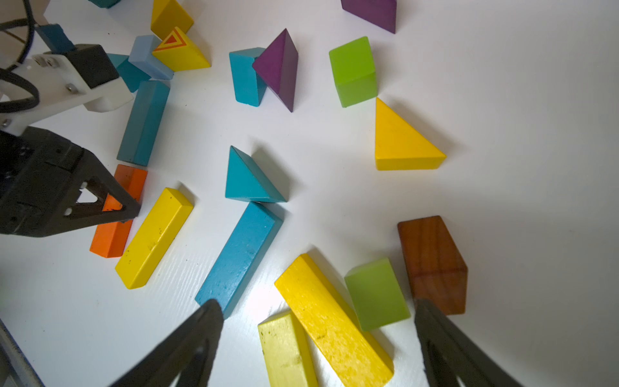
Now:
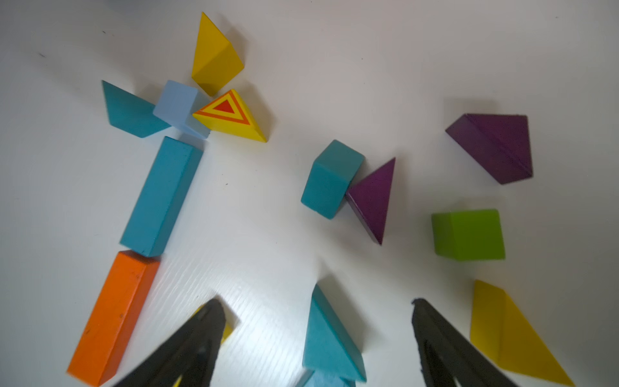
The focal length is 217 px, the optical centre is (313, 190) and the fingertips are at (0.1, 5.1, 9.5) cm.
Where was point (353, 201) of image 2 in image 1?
[258, 74]
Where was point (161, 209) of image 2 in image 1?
[140, 129]
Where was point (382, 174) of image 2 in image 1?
[276, 45]
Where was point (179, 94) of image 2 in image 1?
[142, 42]
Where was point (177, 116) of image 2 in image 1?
[141, 56]
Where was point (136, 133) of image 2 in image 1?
[129, 90]
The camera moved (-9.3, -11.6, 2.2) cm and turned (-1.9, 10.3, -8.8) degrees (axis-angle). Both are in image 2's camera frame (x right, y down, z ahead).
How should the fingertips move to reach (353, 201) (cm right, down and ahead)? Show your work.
Match in image 1: (258, 74)
Lens distortion: small
With the camera's turn undone = (258, 74) rotated by (1.9, -10.3, 8.8) degrees = (234, 47)
Parallax in y = 47 − 201 = -154 px
Pixels from centre = 47 − 190 = -143 px
Depth = (focal length × move down − pixels from centre × move ahead) / parallax = (217 × (-11.6) − (-143) × 2.2) / (-154) = (-2517.2 − (-314.6)) / (-154) = -2202.6 / (-154) = 14.3 cm
Right of the camera = (x − centre x) × depth / focal length = (353 − 313) × 14.3 / 217 = 2.6 cm
Down from the camera = (y − centre y) × depth / focal length = (201 − 190) × 14.3 / 217 = 0.7 cm
Offset = (right, down, depth) − fingertips = (2.6, 0.7, 14.3) − (0.1, 5.1, 9.5) = (2.5, -4.4, 4.8) cm
Between the fingers? no
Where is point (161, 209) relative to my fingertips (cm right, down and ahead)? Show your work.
Match in image 1: (140, 129)
Lens distortion: small
With the camera's turn undone = (140, 129) rotated by (1.9, -10.3, 8.8) degrees = (77, 75)
Parallax in y = 75 − 209 = -134 px
Pixels from centre = 75 − 190 = -115 px
Depth = (focal length × move down − pixels from centre × move ahead) / parallax = (217 × (-11.6) − (-115) × 2.2) / (-134) = (-2517.2 − (-253)) / (-134) = -2264.2 / (-134) = 16.9 cm
Right of the camera = (x − centre x) × depth / focal length = (161 − 313) × 16.9 / 217 = -11.8 cm
Down from the camera = (y − centre y) × depth / focal length = (209 − 190) × 16.9 / 217 = 1.5 cm
Offset = (right, down, depth) − fingertips = (-11.8, 1.5, 16.9) − (0.1, 5.1, 9.5) = (-11.9, -3.6, 7.4) cm
Between the fingers? no
